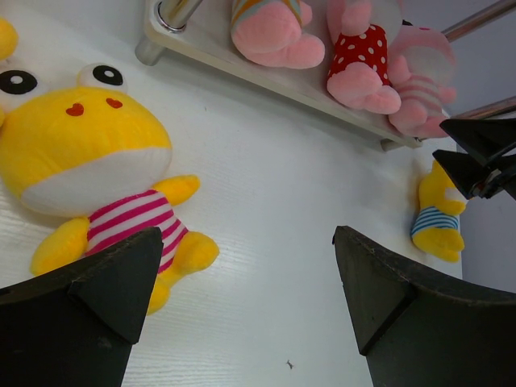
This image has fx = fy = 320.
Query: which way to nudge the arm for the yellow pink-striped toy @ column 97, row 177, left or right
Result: left
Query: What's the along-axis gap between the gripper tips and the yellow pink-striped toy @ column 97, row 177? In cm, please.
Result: 6.5cm
